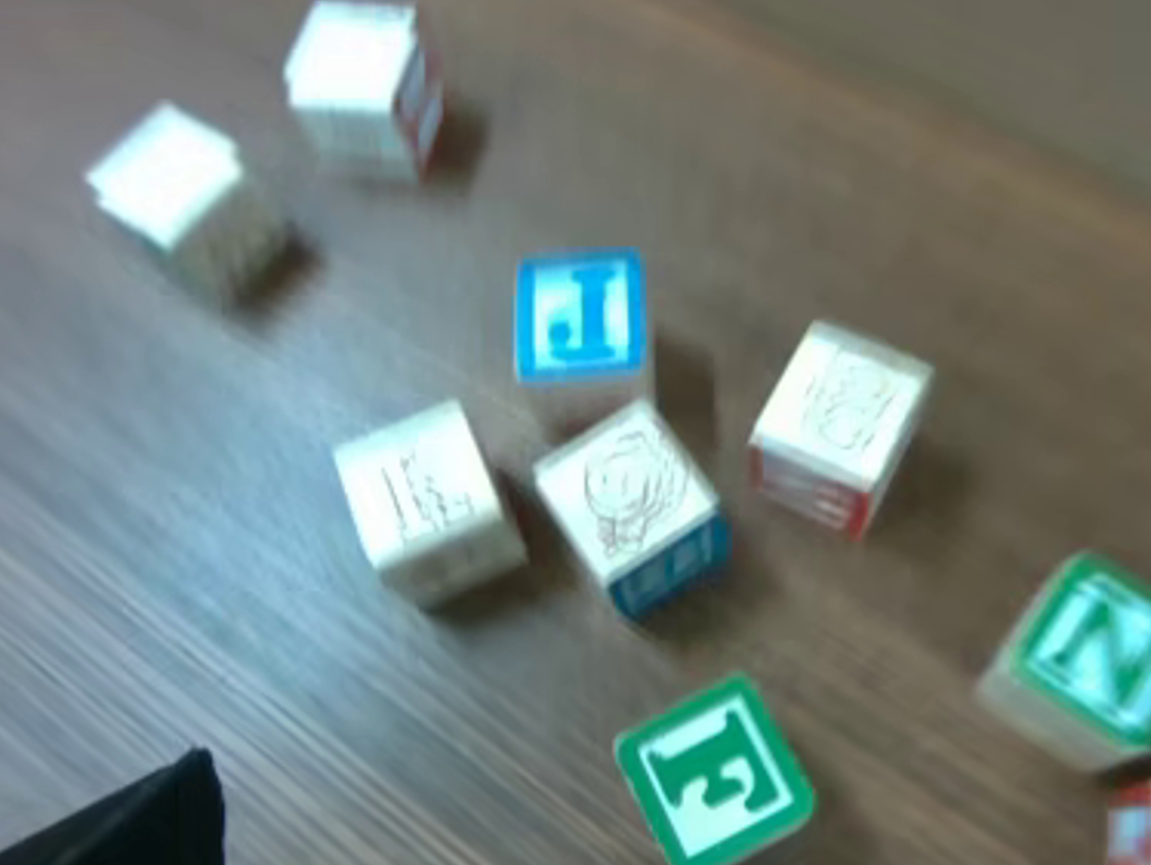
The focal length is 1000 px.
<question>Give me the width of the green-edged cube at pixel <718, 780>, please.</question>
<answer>29 mm</answer>
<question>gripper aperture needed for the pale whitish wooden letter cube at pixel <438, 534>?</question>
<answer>30 mm</answer>
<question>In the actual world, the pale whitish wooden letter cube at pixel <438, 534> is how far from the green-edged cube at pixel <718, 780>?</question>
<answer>79 mm</answer>
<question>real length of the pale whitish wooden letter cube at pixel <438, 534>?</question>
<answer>43 mm</answer>
